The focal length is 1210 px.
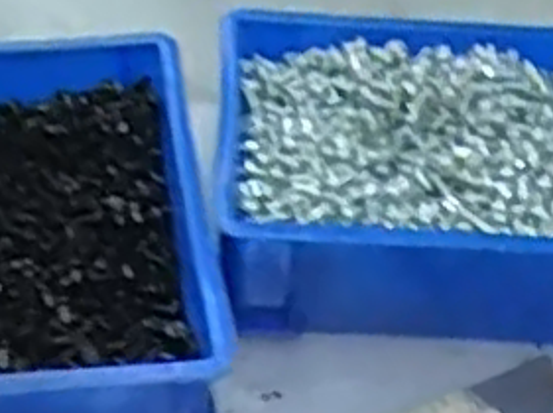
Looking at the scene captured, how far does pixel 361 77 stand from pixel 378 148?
0.134 feet

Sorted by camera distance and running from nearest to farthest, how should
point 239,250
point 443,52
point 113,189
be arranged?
point 239,250 → point 113,189 → point 443,52

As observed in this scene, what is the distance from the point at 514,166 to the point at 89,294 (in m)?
0.186

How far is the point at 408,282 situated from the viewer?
485 millimetres

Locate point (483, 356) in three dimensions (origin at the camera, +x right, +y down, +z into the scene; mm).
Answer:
(85, 62, 503)

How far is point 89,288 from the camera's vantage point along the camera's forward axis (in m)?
0.464

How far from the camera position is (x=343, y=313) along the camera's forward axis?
49.9cm

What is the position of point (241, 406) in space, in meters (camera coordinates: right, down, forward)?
(-0.014, 0.079, 0.474)

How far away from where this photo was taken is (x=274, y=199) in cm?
49.1

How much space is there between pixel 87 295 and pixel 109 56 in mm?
127

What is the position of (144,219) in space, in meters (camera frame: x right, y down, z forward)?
(-0.054, 0.005, 0.493)

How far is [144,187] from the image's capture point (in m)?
0.502

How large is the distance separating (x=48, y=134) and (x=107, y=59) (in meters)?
0.044

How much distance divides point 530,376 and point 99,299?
0.177 meters

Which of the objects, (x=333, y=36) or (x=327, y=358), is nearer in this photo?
(x=327, y=358)

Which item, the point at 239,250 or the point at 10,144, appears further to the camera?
the point at 10,144

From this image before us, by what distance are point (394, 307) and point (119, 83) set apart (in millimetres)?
157

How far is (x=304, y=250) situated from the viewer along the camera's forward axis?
0.464 metres

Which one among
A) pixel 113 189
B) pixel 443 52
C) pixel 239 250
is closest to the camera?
pixel 239 250

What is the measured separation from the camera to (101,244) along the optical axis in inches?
18.96

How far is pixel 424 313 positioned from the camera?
50.3 cm

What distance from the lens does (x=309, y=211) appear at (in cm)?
48.0
